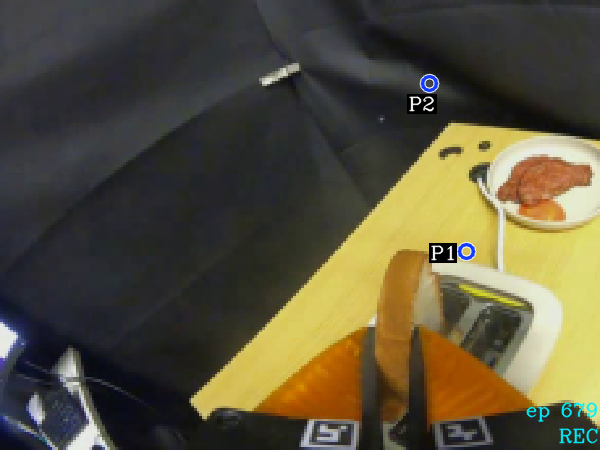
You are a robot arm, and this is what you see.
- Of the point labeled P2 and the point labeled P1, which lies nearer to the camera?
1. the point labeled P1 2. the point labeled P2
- 1
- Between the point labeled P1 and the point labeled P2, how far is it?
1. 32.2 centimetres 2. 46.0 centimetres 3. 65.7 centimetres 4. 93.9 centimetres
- 2
